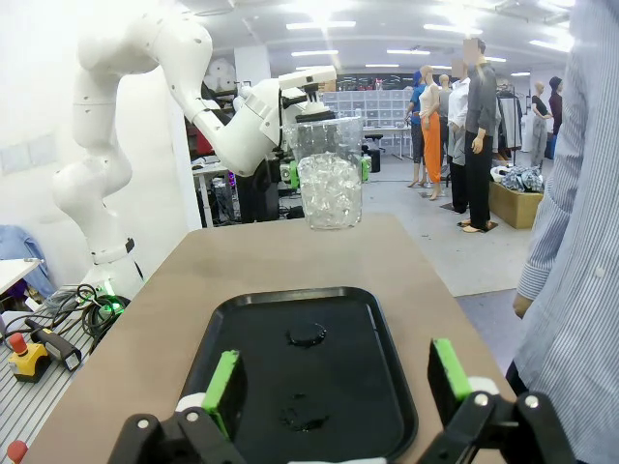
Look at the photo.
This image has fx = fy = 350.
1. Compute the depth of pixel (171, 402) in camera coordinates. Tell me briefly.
From where the picture was taken, pixel (171, 402) is about 0.37 metres away.
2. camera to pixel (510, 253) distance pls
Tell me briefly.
The camera is separated from pixel (510, 253) by 2.67 metres.
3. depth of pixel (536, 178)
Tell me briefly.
The estimated depth of pixel (536, 178) from the camera is 3.14 metres.
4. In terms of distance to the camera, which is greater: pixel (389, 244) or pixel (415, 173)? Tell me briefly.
Of pixel (389, 244) and pixel (415, 173), the one farther from the camera is pixel (415, 173).
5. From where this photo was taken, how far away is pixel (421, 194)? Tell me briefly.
From where the picture was taken, pixel (421, 194) is about 4.51 metres away.
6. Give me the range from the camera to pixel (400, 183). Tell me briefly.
Pixel (400, 183) appears at a camera distance of 5.23 metres.
